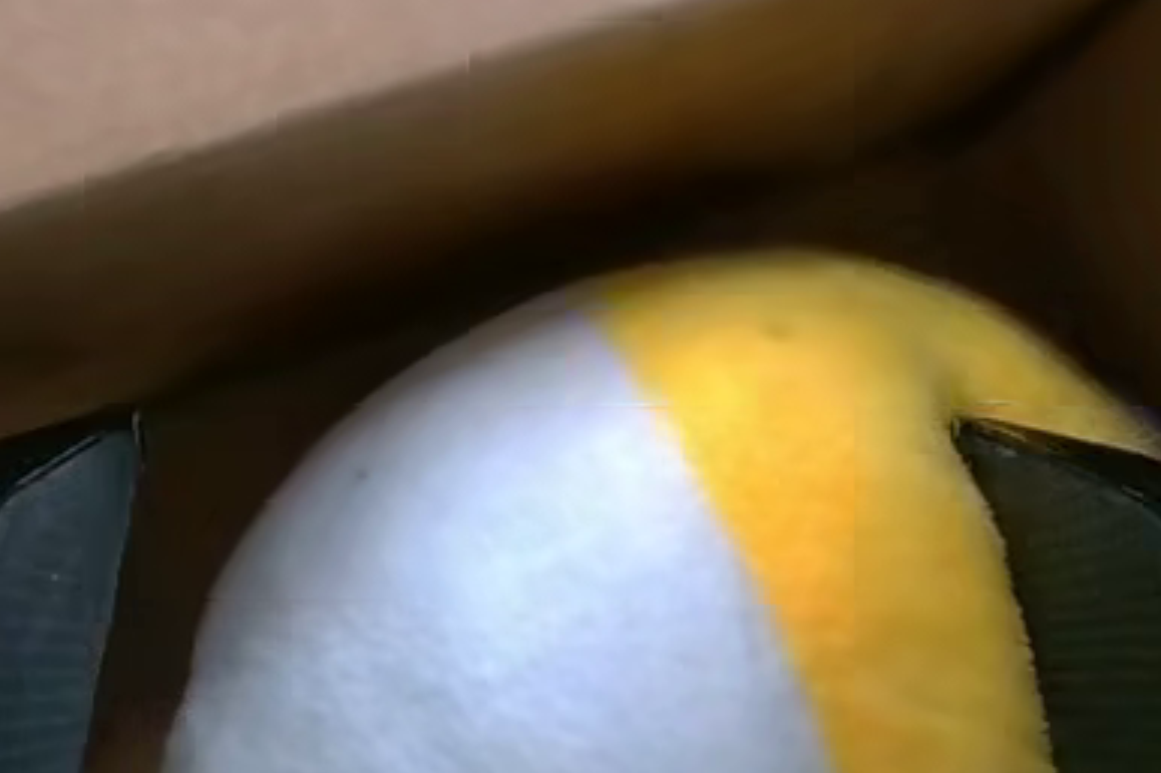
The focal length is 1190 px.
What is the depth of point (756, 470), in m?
0.091
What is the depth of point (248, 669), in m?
0.094
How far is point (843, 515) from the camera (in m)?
0.091
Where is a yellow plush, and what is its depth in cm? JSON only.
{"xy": [606, 750], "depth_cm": 8.6}
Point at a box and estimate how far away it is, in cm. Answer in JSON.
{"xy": [25, 34], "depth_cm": 7.9}
